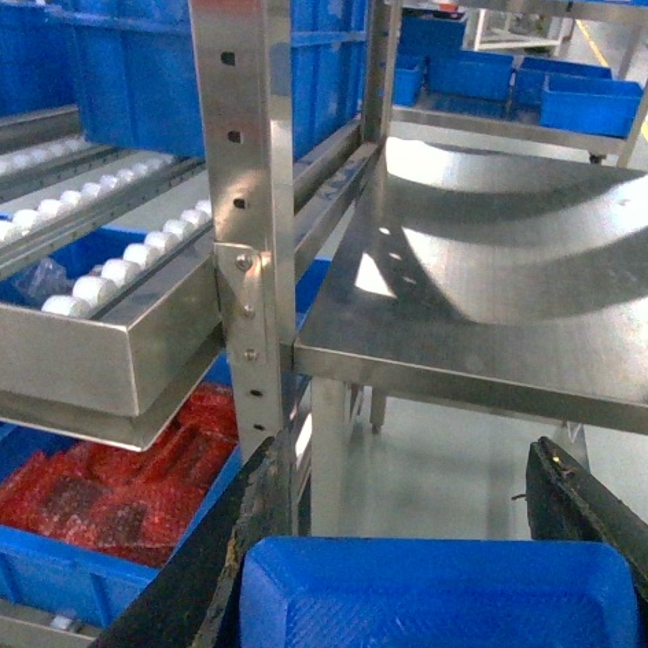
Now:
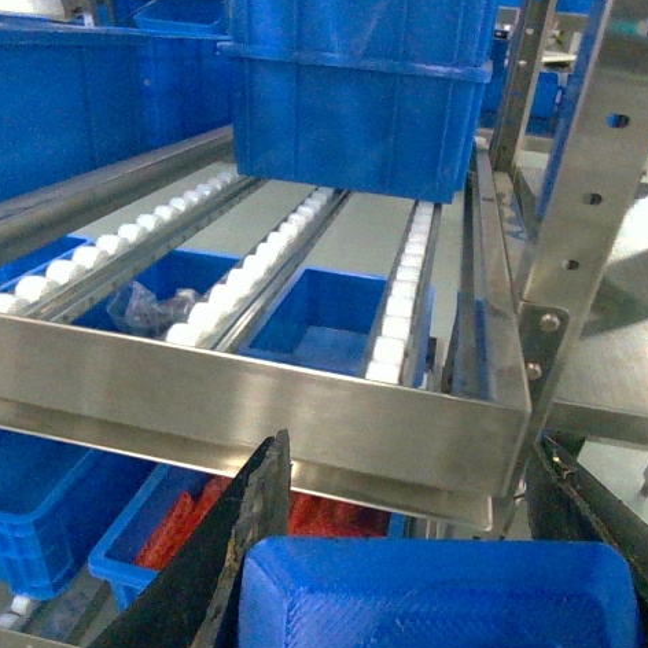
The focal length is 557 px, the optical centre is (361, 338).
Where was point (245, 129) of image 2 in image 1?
[84, 95]
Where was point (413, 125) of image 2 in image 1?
hidden
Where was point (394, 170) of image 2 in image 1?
hidden
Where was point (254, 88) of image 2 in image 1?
[86, 55]
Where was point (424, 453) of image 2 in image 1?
[59, 373]
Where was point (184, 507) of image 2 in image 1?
[37, 466]
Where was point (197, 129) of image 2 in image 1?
[66, 100]
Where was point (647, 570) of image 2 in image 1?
on the gripper
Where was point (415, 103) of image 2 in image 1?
hidden
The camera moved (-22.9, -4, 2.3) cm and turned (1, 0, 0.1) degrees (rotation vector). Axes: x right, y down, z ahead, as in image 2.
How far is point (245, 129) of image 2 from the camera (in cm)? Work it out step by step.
In image 1: (84, 95)
Lens distortion: small
With the camera's turn undone = (84, 95) rotated by (-1, 0, -0.1) degrees = (86, 107)
Disparity in x = 86 - 245 = -159 px
Pixels from centre = 86 - 361 = -275 px
Depth = (focal length * move right - pixels from centre * move ahead) / disparity = (557 * (-22.9) - (-275) * 2.3) / (-159) = (-12755.3 - (-632.5)) / (-159) = -12122.8 / (-159) = 76.2 cm
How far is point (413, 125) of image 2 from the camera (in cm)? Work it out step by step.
In image 1: hidden, so can't triangulate
Depth: about 70.1 cm
